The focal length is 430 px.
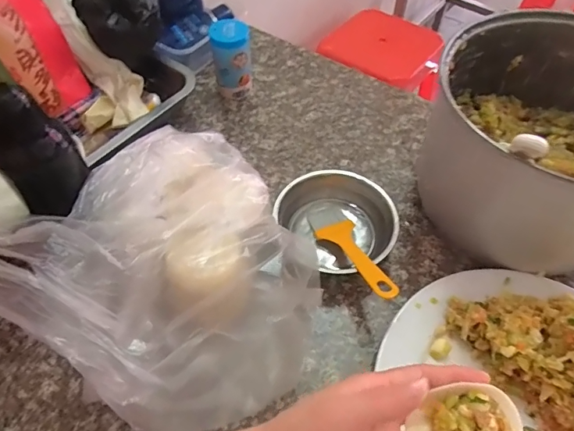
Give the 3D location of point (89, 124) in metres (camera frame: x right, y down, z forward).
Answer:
(-0.226, -0.104, 0.500)

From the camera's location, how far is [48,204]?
0.36 meters

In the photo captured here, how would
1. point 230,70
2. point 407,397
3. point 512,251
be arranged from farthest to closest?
point 230,70 > point 512,251 > point 407,397

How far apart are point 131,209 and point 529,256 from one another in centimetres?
36.0

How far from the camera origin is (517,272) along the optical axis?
1.350 ft

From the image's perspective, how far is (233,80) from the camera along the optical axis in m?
0.56

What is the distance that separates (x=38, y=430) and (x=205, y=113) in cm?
38.7

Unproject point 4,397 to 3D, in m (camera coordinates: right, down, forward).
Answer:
(-0.236, 0.152, 0.367)

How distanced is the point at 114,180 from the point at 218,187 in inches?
3.55

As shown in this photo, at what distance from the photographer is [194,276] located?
0.35 meters

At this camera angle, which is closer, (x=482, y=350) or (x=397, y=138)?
(x=482, y=350)

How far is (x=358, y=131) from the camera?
21.75 inches

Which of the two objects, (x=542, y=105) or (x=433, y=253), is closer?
(x=433, y=253)

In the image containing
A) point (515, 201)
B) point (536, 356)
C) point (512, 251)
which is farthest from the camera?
point (512, 251)

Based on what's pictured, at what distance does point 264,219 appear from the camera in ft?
1.24

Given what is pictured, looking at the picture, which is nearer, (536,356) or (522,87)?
(536,356)

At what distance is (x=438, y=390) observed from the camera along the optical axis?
0.27m

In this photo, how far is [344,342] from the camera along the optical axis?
0.39 m

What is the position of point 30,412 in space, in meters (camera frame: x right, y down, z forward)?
(-0.210, 0.161, 0.360)

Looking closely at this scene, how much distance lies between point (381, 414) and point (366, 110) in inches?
16.89

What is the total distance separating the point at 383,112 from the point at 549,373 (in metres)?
0.36

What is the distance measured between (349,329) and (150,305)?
0.584 feet

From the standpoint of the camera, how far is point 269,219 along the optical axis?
38.0 centimetres
